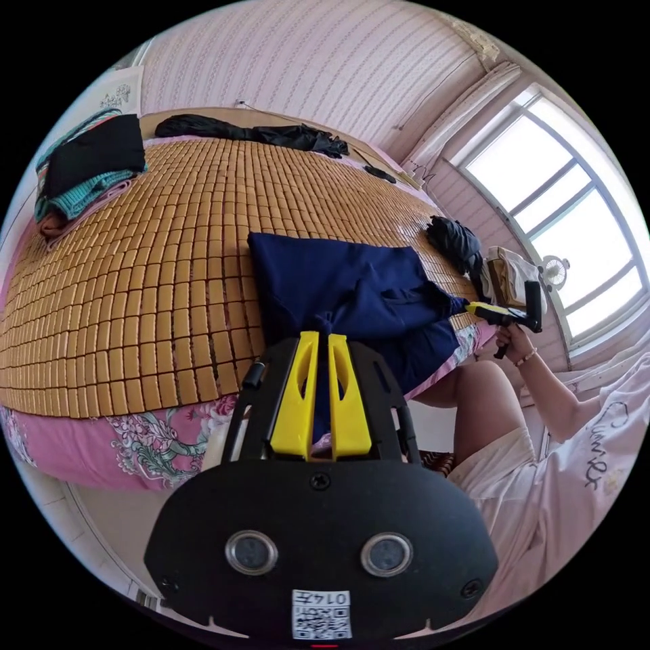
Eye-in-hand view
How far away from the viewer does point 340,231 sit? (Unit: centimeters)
42.1
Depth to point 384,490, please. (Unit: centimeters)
4.3
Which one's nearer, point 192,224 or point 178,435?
point 178,435
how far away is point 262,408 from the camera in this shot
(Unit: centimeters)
7.1
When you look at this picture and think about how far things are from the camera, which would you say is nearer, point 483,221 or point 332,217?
point 332,217
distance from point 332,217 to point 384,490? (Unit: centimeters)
52.6
